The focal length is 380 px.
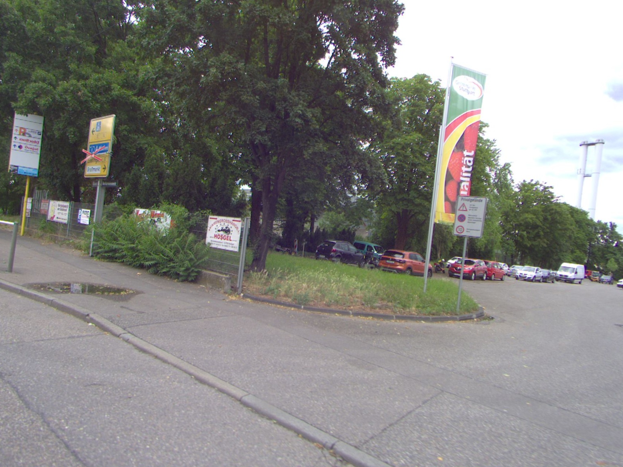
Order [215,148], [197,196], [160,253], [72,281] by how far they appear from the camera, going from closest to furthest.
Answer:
[72,281] → [160,253] → [197,196] → [215,148]

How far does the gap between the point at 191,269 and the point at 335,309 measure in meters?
3.44

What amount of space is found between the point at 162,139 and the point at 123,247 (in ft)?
29.0

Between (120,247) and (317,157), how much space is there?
5.82 m

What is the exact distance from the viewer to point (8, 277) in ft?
23.1

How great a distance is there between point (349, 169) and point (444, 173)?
18.1ft

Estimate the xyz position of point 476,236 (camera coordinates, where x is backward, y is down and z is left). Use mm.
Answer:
(-9817, 88, -4137)

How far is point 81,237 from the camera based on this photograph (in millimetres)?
13434

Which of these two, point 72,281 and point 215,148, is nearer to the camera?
point 72,281

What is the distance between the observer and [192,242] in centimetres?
891

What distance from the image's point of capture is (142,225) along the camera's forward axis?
10184mm

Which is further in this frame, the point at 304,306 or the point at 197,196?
the point at 197,196

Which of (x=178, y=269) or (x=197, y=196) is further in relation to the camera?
(x=197, y=196)

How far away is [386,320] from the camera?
26.6ft

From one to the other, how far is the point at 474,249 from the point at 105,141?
2348 inches

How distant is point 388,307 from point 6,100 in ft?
61.4

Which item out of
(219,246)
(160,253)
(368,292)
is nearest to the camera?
(219,246)

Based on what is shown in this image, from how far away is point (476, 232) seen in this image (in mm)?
9785

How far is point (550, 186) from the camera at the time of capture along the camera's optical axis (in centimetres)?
7739

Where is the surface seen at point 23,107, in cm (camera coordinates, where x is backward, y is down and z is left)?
(-1437, -460, 1094)

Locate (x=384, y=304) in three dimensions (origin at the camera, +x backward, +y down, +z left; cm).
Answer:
(-918, 163, -173)

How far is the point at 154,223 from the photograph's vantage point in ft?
34.7

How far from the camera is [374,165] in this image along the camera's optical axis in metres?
9.97
